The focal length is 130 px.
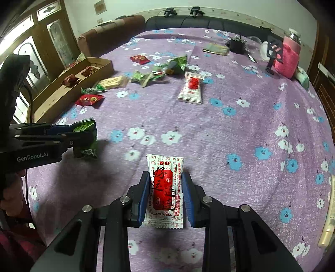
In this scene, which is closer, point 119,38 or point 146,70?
point 146,70

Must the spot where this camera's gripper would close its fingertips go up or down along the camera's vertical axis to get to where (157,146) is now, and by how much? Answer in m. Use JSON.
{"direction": "up", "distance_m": 0.030}

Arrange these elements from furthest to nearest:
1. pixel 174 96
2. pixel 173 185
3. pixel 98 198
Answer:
1. pixel 174 96
2. pixel 98 198
3. pixel 173 185

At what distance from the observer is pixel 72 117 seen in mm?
224

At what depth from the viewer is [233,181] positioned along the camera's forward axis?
0.422 ft

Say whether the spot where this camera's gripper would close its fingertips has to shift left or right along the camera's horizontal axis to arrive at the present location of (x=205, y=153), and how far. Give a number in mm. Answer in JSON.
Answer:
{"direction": "right", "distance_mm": 48}

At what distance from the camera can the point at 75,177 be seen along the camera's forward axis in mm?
149

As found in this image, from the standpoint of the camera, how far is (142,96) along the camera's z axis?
22.6 centimetres

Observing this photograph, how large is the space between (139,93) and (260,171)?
0.238m

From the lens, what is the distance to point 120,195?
0.134m

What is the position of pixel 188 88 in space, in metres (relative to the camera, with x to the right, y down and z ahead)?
(0.038, -0.089, 0.201)

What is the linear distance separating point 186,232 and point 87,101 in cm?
28.1

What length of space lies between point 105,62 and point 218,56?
1.110 feet

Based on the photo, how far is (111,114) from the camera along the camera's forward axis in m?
0.208

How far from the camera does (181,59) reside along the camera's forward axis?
0.234 m

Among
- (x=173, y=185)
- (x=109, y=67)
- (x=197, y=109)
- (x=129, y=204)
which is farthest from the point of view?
(x=109, y=67)

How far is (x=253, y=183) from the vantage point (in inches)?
4.79

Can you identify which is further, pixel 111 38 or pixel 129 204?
pixel 111 38

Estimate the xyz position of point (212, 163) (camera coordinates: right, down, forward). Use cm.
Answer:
(5.5, 2.6, 14.5)

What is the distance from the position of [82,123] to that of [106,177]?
82 millimetres

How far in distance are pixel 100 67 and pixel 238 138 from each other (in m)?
0.442

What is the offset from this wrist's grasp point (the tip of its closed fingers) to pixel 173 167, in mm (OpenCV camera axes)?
(6, -12, -10)

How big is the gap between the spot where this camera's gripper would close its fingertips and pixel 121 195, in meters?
0.059

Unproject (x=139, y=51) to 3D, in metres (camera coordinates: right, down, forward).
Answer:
(-0.102, -0.342, 0.390)

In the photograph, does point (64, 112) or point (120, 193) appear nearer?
point (120, 193)

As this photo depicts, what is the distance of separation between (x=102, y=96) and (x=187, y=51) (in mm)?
306

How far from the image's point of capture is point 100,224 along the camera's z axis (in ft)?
0.195
